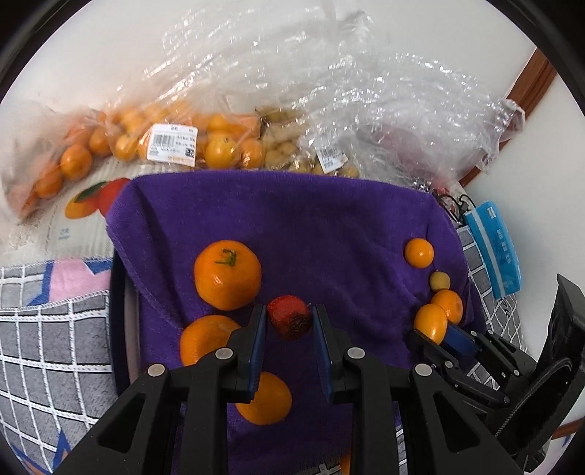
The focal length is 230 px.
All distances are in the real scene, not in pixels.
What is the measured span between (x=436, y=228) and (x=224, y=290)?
0.247 m

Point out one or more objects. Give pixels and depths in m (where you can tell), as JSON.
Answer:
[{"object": "small red fruit", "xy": [289, 317], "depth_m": 0.113}, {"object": "purple towel", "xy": [311, 227], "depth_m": 0.196}, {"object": "fruit box", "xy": [73, 212]}]

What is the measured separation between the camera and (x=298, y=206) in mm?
190

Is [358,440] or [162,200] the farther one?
[162,200]

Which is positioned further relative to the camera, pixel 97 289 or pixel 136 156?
pixel 136 156

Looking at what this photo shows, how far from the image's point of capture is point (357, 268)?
0.189 metres

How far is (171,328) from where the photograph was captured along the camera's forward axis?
0.124 meters

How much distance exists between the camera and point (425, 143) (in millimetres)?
186

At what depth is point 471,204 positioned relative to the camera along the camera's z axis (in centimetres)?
37.0

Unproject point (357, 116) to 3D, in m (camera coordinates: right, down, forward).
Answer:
(0.067, -0.134, 0.182)

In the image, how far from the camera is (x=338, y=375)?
0.071 metres

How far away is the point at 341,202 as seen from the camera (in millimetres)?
202

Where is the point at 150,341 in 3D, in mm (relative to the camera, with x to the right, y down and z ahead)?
(-88, 56, 116)

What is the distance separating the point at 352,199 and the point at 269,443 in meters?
0.213

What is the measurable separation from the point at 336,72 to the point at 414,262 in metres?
0.208

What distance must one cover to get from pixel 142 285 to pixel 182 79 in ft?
0.591

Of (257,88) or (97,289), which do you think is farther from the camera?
(257,88)

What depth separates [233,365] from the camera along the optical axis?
7.5 centimetres
